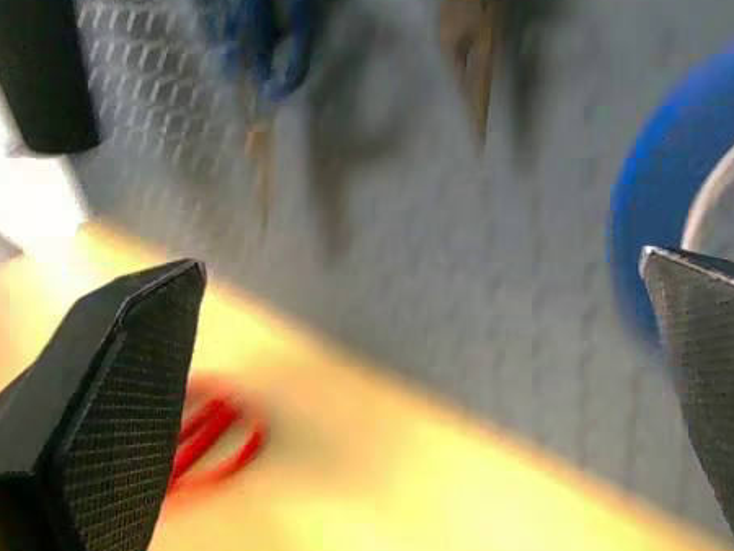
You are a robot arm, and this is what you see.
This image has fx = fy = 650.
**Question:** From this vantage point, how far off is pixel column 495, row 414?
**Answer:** around 364mm

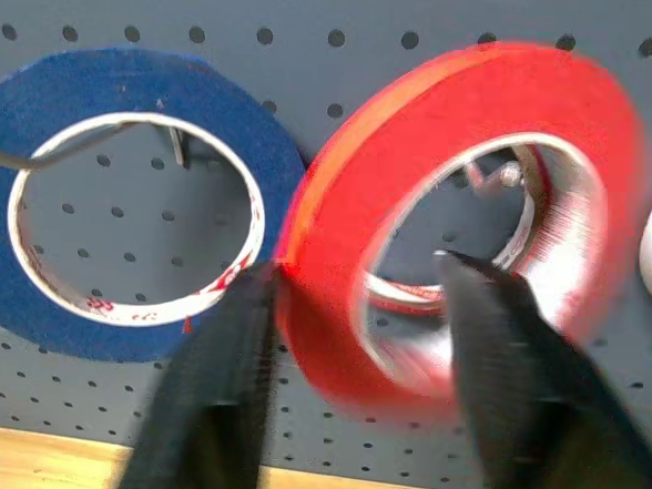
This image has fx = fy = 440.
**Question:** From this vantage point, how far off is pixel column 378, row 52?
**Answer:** around 149mm

